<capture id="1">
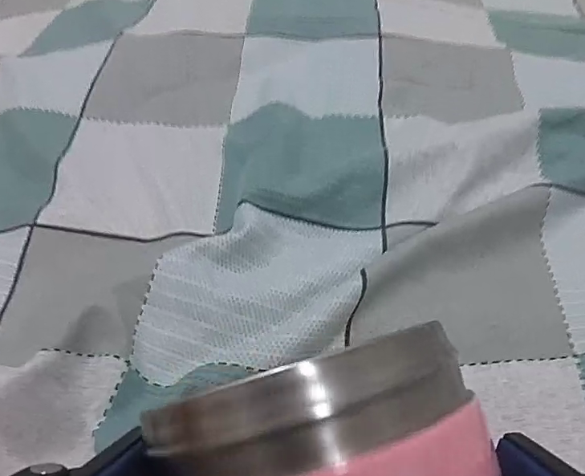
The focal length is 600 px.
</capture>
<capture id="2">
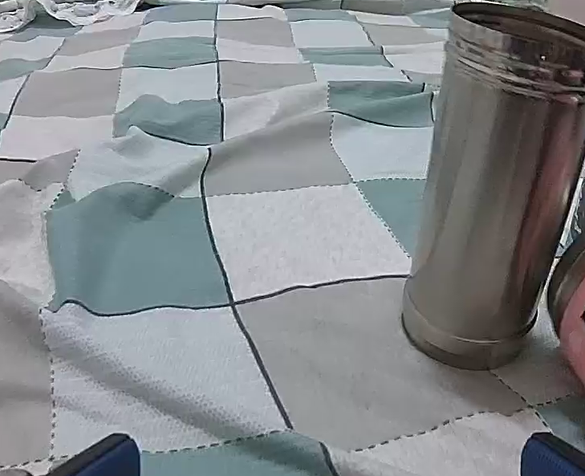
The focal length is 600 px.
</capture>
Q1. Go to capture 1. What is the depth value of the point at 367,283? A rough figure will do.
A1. 261mm

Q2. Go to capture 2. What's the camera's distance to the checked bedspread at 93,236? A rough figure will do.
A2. 312mm

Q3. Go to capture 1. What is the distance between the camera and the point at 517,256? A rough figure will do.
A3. 279mm

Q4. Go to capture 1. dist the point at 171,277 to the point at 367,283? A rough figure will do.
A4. 85mm

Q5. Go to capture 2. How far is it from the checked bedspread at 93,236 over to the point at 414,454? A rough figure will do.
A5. 201mm

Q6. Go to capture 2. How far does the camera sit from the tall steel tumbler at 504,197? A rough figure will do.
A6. 214mm

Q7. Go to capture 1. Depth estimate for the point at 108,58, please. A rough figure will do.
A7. 429mm

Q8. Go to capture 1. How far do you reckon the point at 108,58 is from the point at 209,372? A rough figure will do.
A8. 301mm

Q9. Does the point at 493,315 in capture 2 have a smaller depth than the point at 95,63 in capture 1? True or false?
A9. True

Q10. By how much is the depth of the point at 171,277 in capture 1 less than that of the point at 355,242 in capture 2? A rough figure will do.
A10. 86mm

